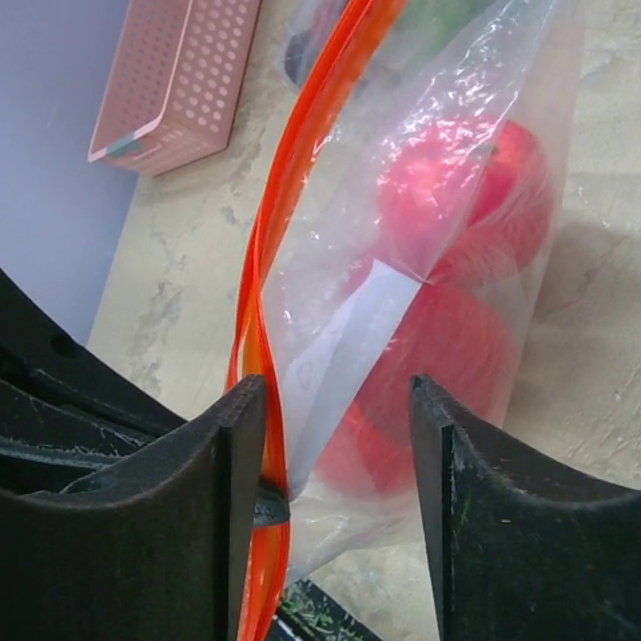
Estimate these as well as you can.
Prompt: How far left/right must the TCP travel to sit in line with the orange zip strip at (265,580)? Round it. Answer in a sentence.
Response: The TCP must translate sideways to align with the orange zip strip at (265,580), by 2 centimetres left.

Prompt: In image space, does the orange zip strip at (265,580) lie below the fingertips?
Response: Yes.

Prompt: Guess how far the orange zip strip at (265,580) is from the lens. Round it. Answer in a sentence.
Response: The distance from the camera to the orange zip strip at (265,580) comes out to 16 centimetres.

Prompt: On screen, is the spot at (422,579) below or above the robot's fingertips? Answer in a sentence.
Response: The spot at (422,579) appears below the robot's fingertips in the 2D image.

